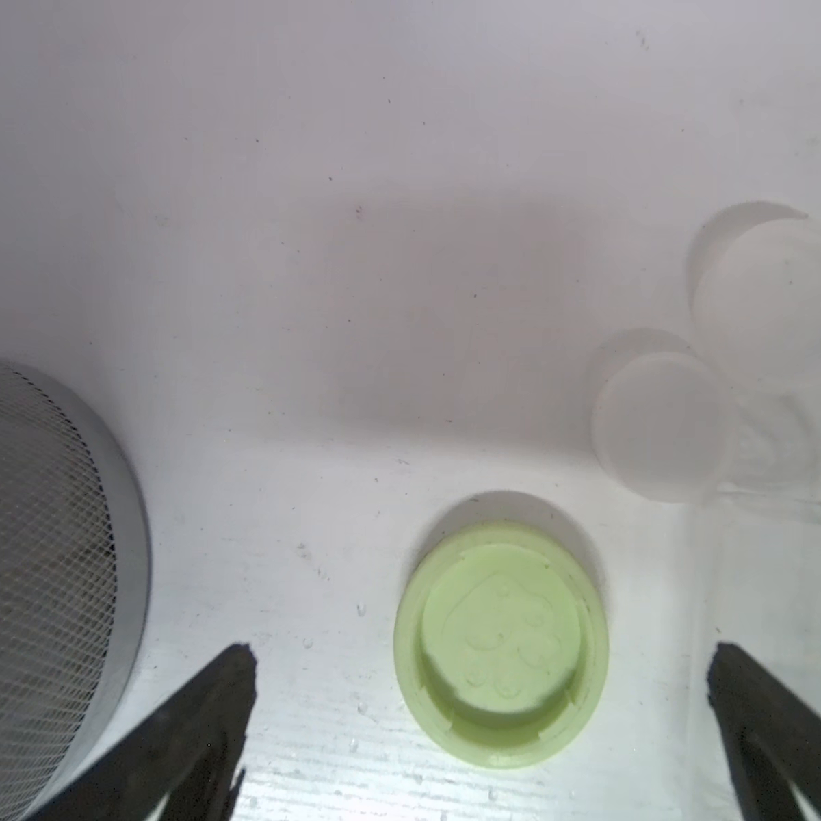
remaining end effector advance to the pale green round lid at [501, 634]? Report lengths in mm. 60
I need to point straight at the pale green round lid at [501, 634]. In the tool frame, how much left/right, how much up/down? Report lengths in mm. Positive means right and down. [8, 65]
